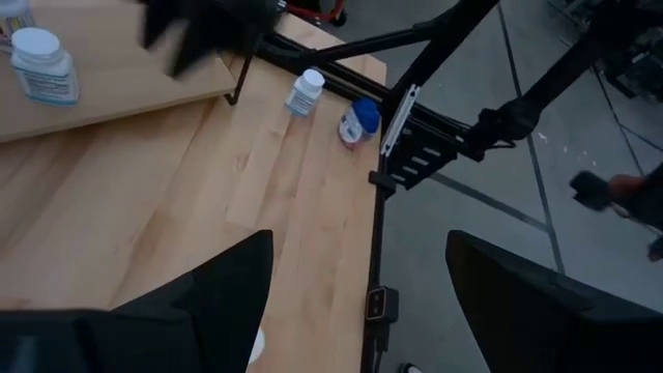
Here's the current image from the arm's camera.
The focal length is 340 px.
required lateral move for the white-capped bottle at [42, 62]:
Left.
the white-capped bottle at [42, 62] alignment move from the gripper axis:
Left by 32.9 cm / up by 6.2 cm.
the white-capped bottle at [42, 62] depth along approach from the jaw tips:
29.1 cm.
